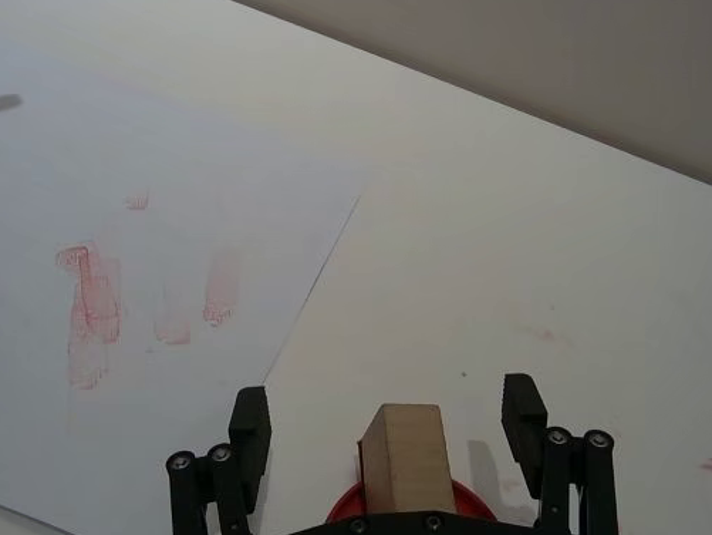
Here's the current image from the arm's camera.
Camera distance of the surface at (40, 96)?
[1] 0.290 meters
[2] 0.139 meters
[1] 0.290 meters
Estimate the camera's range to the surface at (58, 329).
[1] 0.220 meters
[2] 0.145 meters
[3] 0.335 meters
[1] 0.220 meters
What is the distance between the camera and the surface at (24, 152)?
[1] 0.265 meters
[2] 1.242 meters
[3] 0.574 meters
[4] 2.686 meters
[1] 0.265 meters
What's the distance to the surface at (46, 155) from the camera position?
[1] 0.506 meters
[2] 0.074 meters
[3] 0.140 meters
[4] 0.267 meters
[4] 0.267 meters
